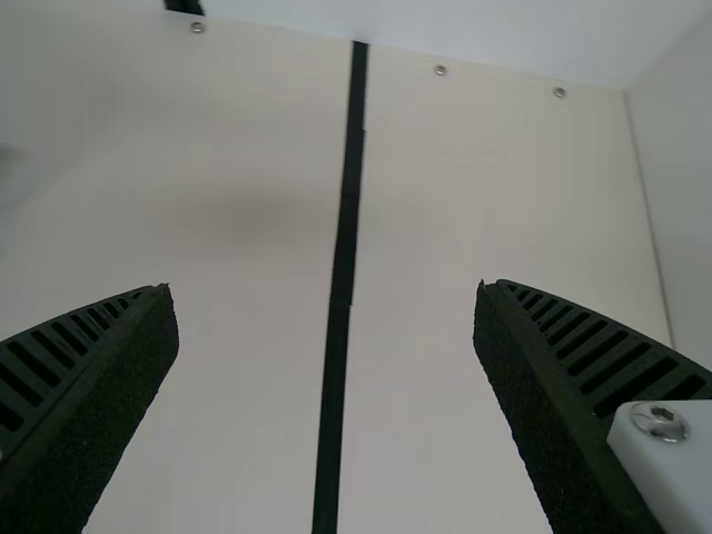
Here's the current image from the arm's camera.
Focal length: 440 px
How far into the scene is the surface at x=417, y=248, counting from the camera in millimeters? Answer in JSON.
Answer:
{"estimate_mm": 395}
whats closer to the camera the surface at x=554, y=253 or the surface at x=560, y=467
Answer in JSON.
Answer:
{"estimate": "surface at x=560, y=467"}
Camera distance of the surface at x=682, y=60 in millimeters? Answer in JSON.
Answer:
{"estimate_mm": 435}
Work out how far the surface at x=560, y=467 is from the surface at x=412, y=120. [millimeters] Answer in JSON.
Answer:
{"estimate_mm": 416}
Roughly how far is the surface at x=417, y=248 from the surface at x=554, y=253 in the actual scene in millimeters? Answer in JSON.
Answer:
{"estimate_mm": 136}
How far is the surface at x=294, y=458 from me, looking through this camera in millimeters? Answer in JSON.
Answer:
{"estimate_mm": 319}
